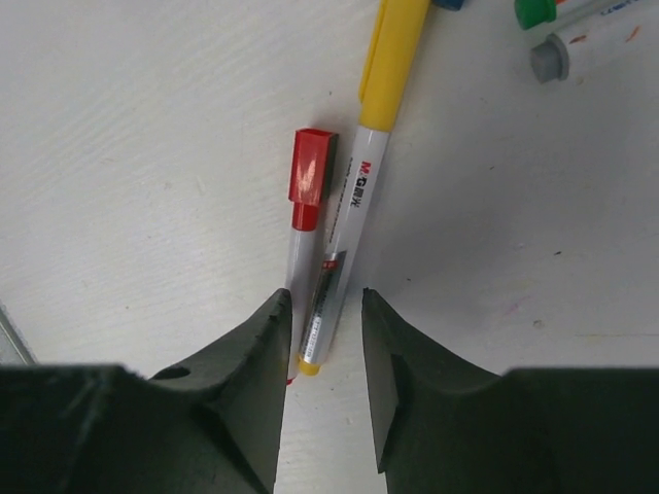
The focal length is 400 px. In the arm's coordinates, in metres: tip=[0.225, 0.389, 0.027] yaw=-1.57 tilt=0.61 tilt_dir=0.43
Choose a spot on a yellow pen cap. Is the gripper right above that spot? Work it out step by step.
Yellow pen cap: pixel (399, 23)
Going straight down, the gripper lands at: (327, 297)
Gap right in the picture ≈ 0.021 m
Gap up in the picture ≈ 0.089 m
Picture right, in the arm's axes = (cos(yaw), sin(yaw)) = (cos(-1.57), sin(-1.57)) = (0.001, -1.000)
Picture up, in the arm's axes = (-sin(yaw), cos(yaw)) = (1.000, 0.001)
Move = gap right * picture right + gap up * picture up = 0.021 * (0.001, -1.000) + 0.089 * (1.000, 0.001) = (0.089, -0.021) m
New position = tip + move = (0.225, 0.389) + (0.089, -0.021) = (0.314, 0.368) m
Length of the move = sqrt(0.089^2 + (-0.021)^2) = 0.091 m
Lined up (within 0.02 m)? 0.091 >= 0.02, so no
